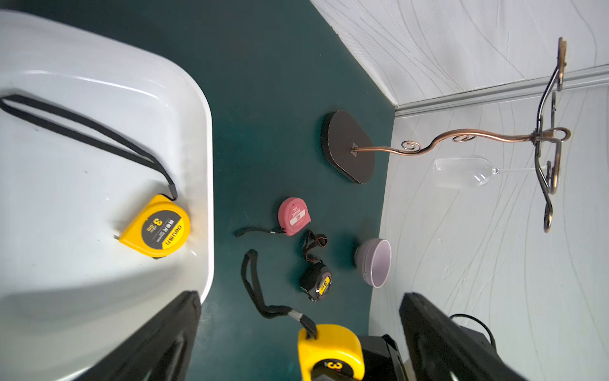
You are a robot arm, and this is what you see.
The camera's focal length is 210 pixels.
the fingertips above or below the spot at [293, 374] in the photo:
above
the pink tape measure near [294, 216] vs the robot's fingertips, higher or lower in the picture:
higher
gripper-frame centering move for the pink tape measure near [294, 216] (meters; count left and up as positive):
(0.012, -0.125)
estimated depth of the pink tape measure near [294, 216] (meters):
0.371
